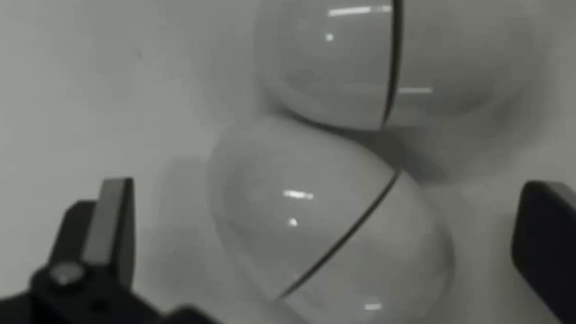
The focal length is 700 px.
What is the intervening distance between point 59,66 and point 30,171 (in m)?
0.03

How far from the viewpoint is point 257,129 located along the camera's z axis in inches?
6.25

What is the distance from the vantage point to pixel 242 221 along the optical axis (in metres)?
0.15

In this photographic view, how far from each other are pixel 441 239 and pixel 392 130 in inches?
1.22

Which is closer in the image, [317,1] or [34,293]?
[34,293]

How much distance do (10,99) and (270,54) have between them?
0.07 metres

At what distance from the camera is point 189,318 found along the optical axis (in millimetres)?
99

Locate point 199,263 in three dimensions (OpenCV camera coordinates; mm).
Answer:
(-24, 27, 187)

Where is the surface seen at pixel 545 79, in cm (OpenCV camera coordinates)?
(6.0, -2.0, 17.4)

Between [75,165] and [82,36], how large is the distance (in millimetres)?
34

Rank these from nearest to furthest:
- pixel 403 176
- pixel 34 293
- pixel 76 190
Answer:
pixel 34 293
pixel 403 176
pixel 76 190

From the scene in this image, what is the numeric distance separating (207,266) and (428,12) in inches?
3.50

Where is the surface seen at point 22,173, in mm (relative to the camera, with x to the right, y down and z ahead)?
(-71, 3, 182)

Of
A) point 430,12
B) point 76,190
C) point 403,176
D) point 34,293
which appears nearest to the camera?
point 34,293

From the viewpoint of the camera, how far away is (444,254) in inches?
6.31

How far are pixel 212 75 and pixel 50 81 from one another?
0.140 ft

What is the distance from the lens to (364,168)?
0.508ft

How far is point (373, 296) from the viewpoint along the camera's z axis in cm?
15.3

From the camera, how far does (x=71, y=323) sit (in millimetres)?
103

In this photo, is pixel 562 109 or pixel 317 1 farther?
pixel 562 109

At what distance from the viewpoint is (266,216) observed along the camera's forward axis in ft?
0.50

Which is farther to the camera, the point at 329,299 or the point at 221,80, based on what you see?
the point at 221,80

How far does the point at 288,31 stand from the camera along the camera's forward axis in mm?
144
